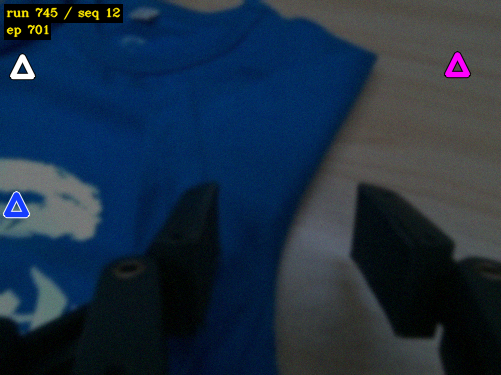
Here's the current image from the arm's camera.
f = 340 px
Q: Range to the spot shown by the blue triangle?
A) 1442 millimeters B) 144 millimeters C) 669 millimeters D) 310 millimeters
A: B)
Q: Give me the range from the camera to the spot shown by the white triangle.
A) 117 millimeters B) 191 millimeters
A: B)
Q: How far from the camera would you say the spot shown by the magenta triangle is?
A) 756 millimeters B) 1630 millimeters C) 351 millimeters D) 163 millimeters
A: D)
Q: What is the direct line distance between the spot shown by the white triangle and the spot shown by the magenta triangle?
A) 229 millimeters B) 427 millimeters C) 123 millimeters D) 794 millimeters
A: A)
